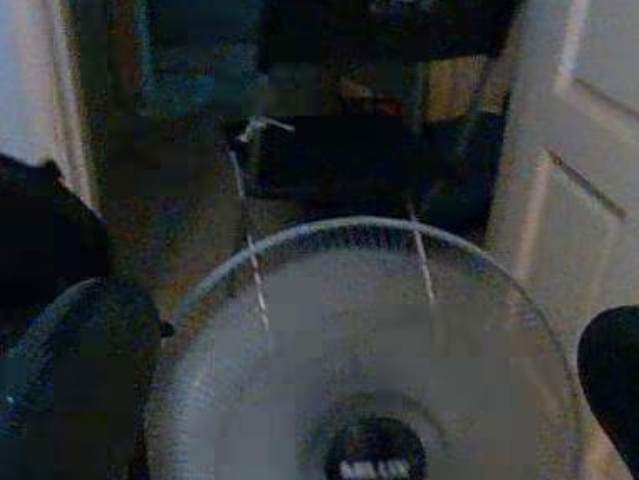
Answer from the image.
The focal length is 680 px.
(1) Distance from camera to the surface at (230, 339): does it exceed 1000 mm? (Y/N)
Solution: N.
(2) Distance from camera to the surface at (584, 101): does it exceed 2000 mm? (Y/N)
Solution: N.
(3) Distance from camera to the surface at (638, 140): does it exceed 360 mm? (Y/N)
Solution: Y.
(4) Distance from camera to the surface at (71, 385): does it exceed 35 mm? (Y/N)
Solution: Y.
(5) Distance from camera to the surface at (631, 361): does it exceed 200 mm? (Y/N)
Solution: N.
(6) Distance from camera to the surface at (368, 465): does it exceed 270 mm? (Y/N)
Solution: Y.
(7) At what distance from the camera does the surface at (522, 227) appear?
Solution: 1108 mm.
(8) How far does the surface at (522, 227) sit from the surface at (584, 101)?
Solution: 248 mm.
